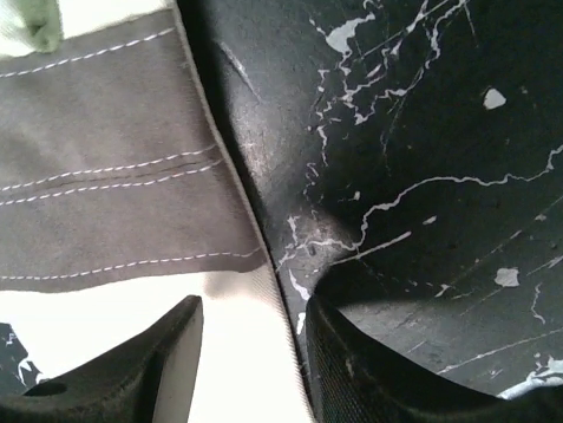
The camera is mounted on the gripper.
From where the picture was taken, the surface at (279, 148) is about 128 millimetres away.
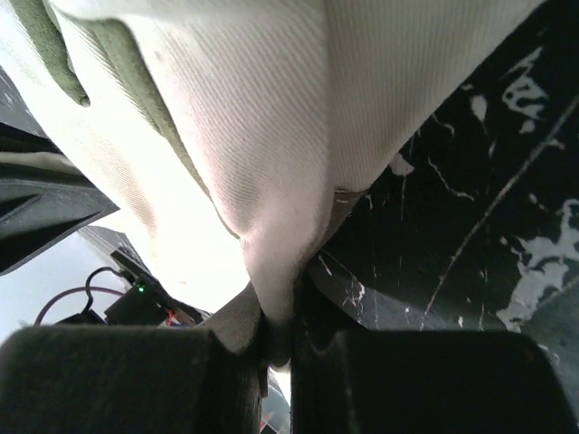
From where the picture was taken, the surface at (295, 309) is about 92 millimetres away.
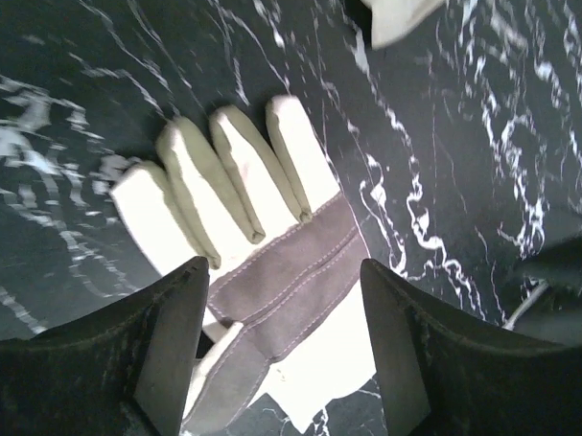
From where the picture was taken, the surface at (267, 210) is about 253 millimetres away.
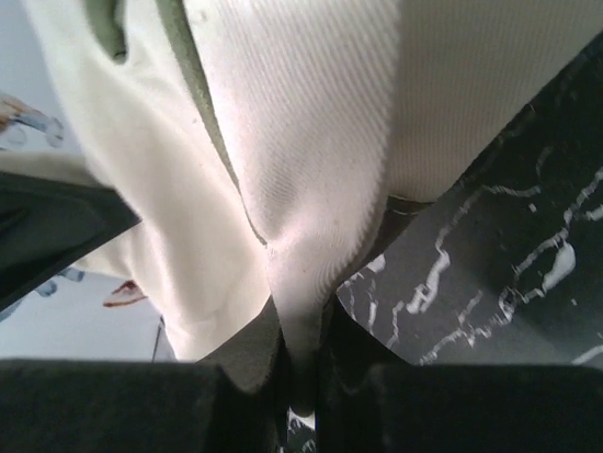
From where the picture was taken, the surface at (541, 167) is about 222 millimetres away.
